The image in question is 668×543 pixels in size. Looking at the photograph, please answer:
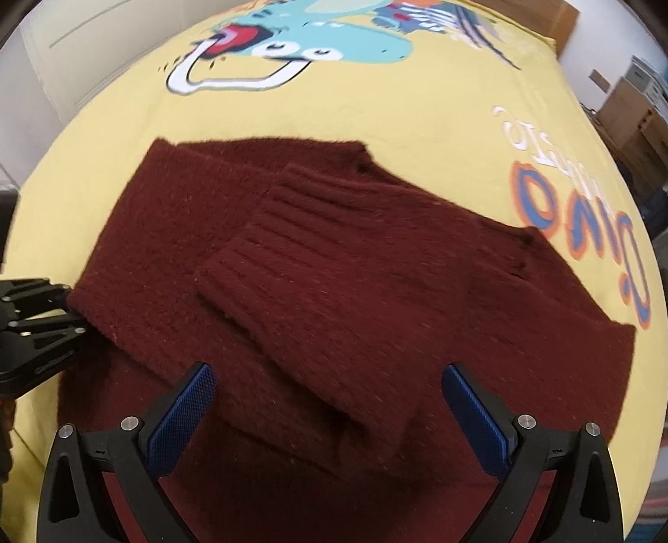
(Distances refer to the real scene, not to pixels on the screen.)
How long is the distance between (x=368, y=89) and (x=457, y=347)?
30.5 centimetres

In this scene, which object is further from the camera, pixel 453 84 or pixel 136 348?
pixel 453 84

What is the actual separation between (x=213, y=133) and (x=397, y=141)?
7.30 inches

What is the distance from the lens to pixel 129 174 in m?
0.213

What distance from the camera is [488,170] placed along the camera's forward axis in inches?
9.22

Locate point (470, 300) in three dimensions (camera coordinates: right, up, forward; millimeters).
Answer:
(89, -18, 160)

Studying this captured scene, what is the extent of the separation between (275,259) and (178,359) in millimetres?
81

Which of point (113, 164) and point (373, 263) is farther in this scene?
point (113, 164)

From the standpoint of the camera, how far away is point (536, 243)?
7.31 inches

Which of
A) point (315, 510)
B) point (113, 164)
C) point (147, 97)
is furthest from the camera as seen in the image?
point (147, 97)

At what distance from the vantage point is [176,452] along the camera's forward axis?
0.064 m

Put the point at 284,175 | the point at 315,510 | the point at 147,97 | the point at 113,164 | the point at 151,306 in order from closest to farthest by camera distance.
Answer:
the point at 315,510, the point at 151,306, the point at 284,175, the point at 113,164, the point at 147,97

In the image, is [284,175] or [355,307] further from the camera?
[284,175]

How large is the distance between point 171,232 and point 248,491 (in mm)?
172

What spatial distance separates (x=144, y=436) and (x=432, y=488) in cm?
15.6

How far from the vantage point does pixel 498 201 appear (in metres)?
0.217

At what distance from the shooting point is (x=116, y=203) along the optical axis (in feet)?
0.551

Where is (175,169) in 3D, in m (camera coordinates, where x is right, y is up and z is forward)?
(-0.125, 0.082, 0.177)

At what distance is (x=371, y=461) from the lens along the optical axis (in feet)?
0.390

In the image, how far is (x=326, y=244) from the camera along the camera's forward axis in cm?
15.6

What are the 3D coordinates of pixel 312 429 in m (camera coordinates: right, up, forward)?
(-0.011, -0.082, 0.123)

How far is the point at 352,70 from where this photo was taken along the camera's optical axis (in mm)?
304

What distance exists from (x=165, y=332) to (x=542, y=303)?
25.9cm
